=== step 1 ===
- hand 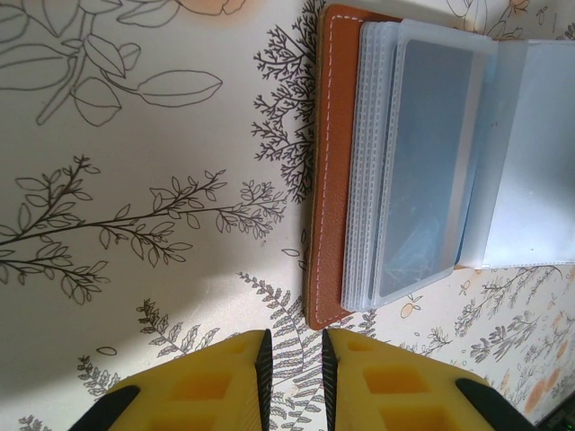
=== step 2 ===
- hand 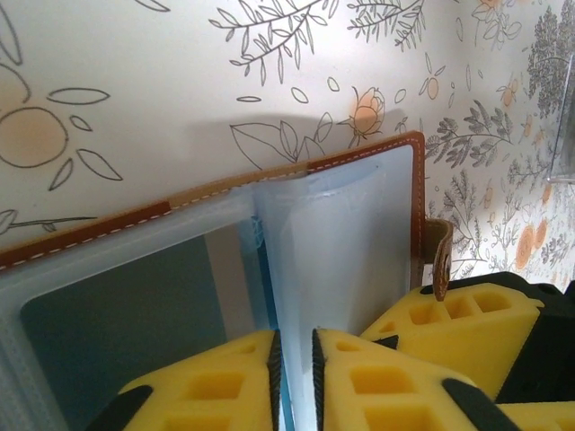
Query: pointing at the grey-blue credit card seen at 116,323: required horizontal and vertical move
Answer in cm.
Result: left by 4.4 centimetres, up by 1.1 centimetres
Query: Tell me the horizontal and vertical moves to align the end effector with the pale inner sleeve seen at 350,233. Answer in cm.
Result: right by 1.9 centimetres, up by 1.2 centimetres
